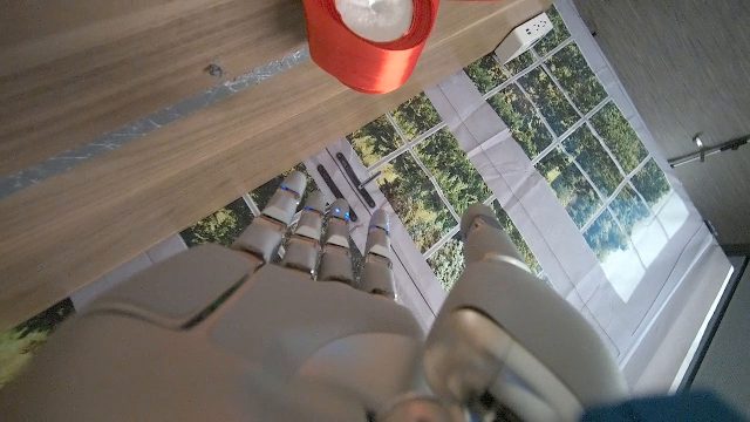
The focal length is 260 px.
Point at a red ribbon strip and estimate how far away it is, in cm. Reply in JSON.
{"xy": [370, 65], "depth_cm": 19.0}
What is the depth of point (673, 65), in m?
1.328
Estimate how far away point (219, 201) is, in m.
0.422
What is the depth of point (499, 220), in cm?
59.9
